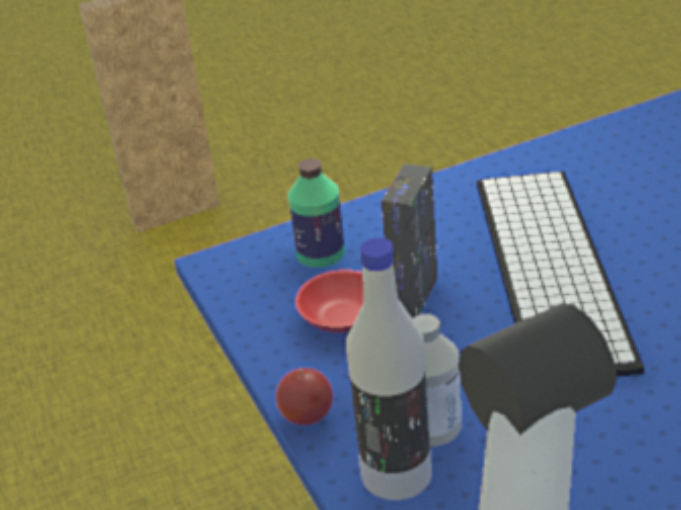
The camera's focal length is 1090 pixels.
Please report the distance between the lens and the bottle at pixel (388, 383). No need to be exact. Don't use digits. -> three feet
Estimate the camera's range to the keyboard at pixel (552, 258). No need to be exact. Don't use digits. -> five feet
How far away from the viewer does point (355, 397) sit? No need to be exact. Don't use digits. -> four feet
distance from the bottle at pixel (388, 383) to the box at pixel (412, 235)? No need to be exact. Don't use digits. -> one foot
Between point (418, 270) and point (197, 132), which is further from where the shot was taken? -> point (197, 132)
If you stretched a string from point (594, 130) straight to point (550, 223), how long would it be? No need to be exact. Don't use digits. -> one foot
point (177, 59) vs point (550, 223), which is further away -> point (177, 59)
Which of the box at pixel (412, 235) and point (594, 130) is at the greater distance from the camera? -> point (594, 130)
